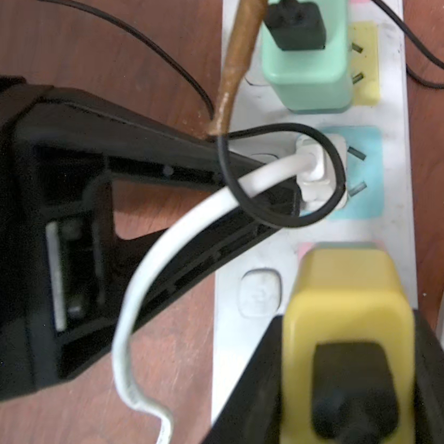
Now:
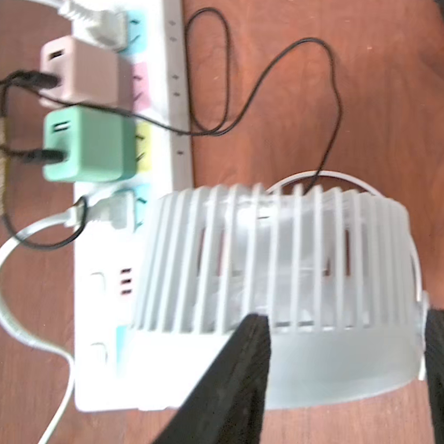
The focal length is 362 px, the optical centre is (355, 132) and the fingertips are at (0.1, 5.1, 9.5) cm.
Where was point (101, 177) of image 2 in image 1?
[334, 96]
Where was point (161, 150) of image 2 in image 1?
[393, 84]
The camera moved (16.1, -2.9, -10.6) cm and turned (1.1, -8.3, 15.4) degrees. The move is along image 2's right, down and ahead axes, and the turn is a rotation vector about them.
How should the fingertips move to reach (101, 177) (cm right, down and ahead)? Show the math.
Match in image 1: (334, 96)
Lens distortion: small
Without the rotation = (334, 96) rotated by (-1.1, 8.3, -15.4) degrees = (378, 103)
Shift in x = 378 - 101 = 277 px
Pixels from centre = 378 - 355 = 23 px
Depth = (focal length × move right - pixels from centre × move ahead) / shift = (362 × 16.1 - 23 × (-10.6)) / 277 = (5828.2 - (-243.8)) / 277 = 6072 / 277 = 21.9 cm
Right of the camera = (x - centre x) × depth / focal length = (101 - 355) × 21.9 / 362 = -15.4 cm
Down from the camera = (y - centre y) × depth / focal length = (177 - 132) × 21.9 / 362 = 2.7 cm
Offset = (right, down, depth) - fingertips = (-15.4, 2.7, 21.9) - (0.1, 5.1, 9.5) = (-15.5, -2.4, 12.4) cm
Between the fingers? no
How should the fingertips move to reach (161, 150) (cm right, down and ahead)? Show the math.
Match in image 1: (393, 84)
Lens distortion: small
Without the rotation = (393, 84) rotated by (-1.1, 8.3, -15.4) degrees = (433, 74)
Shift in x = 433 - 161 = 272 px
Pixels from centre = 433 - 355 = 78 px
Depth = (focal length × move right - pixels from centre × move ahead) / shift = (362 × 16.1 - 78 × (-10.6)) / 272 = (5828.2 - (-826.8)) / 272 = 6655 / 272 = 24.5 cm
Right of the camera = (x - centre x) × depth / focal length = (161 - 355) × 24.5 / 362 = -13.1 cm
Down from the camera = (y - centre y) × depth / focal length = (150 - 132) × 24.5 / 362 = 1.2 cm
Offset = (right, down, depth) - fingertips = (-13.1, 1.2, 24.5) - (0.1, 5.1, 9.5) = (-13.2, -3.9, 15.0) cm
Between the fingers? no
